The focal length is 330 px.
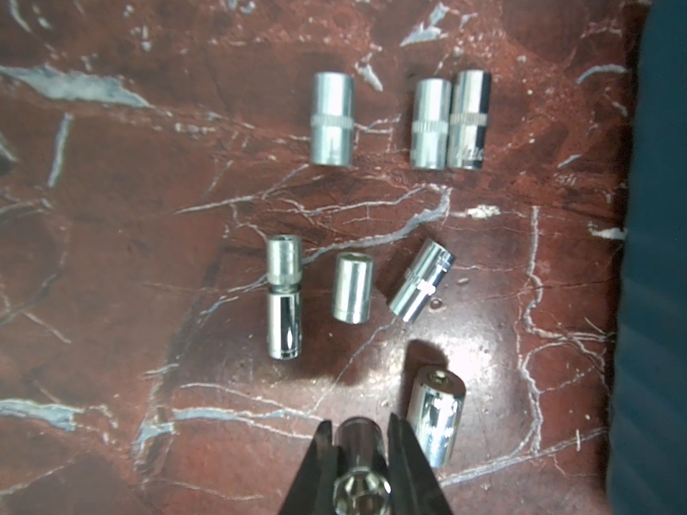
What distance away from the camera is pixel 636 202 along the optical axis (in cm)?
10.1

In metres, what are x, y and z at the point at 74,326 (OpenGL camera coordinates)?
(-0.089, -0.021, -0.116)

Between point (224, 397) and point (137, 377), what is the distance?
30 millimetres

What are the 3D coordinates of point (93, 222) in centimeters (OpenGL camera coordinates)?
(-7.8, 1.1, -10.9)

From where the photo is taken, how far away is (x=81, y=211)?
0.354 feet

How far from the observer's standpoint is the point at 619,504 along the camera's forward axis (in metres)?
0.121

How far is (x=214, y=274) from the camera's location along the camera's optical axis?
0.113 meters

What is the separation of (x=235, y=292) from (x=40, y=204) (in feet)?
0.208

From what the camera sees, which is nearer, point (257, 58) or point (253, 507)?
point (257, 58)

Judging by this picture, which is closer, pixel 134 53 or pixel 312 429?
pixel 134 53

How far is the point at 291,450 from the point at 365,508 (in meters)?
0.051

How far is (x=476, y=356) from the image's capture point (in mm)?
122

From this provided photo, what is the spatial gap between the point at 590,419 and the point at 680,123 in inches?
4.18

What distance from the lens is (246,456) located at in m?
0.128

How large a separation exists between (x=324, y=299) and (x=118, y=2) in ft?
0.335

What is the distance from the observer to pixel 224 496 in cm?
13.2

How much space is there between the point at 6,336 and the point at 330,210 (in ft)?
0.373

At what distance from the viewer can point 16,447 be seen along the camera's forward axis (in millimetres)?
125

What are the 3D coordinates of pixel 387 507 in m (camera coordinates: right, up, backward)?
(0.011, -0.059, -0.084)

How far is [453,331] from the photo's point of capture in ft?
0.392

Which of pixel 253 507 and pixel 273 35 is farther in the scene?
pixel 253 507
